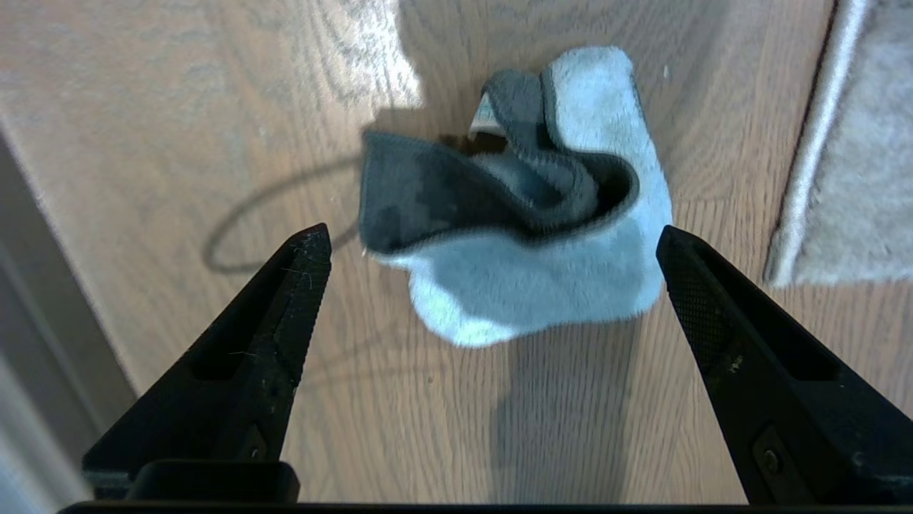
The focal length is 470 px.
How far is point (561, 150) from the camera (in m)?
0.184
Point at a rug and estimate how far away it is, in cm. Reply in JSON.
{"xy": [842, 241], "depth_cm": 24.9}
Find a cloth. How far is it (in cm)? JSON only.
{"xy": [518, 229], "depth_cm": 18.2}
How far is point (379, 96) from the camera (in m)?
0.220
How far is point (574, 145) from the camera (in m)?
0.182
